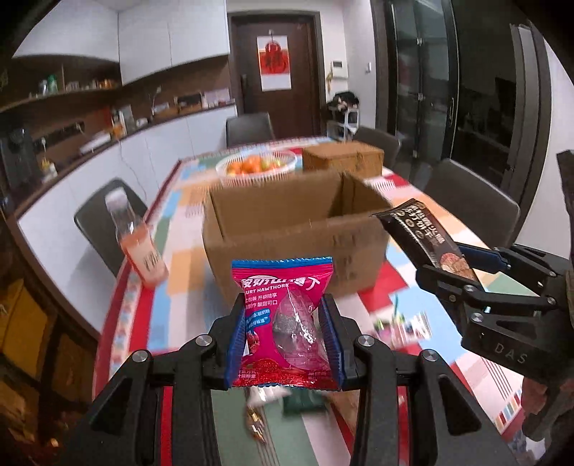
- What depth would a depth sensor at the camera report for the pink hawthorn packet at <283, 322>?
- Close to 10.6 centimeters.
- Which is closer to the camera if you compare the spot at <127, 132> and the spot at <450, 180>?
- Pretty sure it's the spot at <450, 180>.
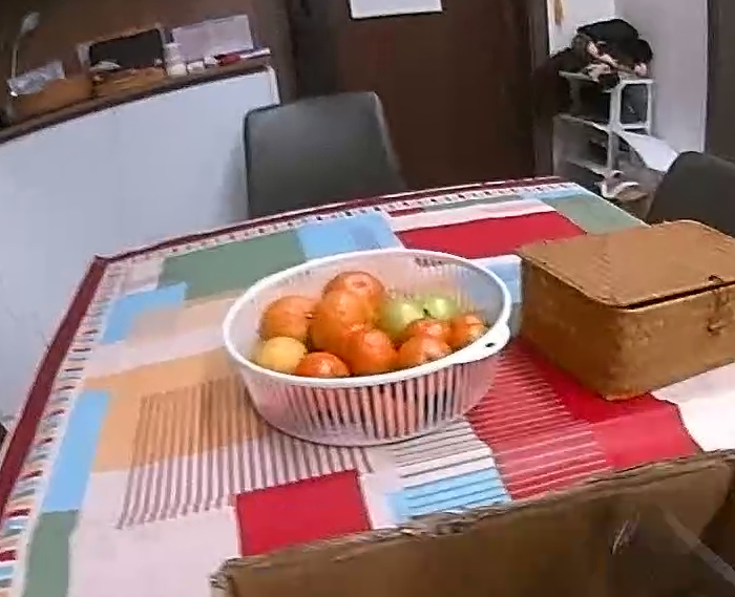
- What depth would a depth sensor at the camera report for the spot at <99, 375>?
- Close to 70.1 centimeters.
- Which is closer to the camera if you compare the spot at <291, 143> and the spot at <358, 77>?
- Pretty sure it's the spot at <291, 143>.
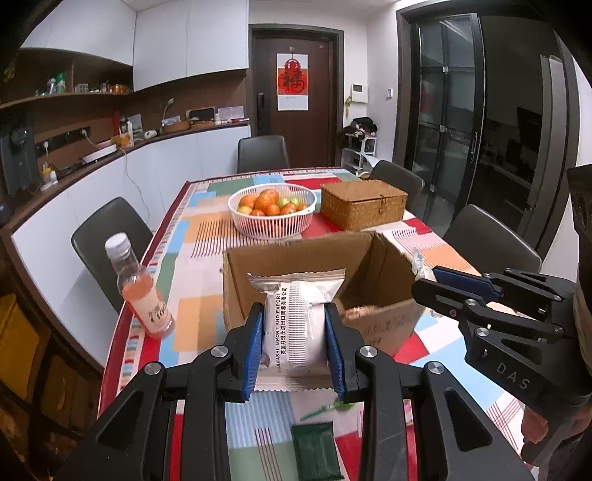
- What depth would a depth sensor at the camera report for the open brown cardboard box at <318, 254>?
- Close to 34.0 centimeters.
- Which is closer to the camera if you compare the sealed snack packet at <294, 326> and the spot at <374, 214>?
- Pretty sure it's the sealed snack packet at <294, 326>.
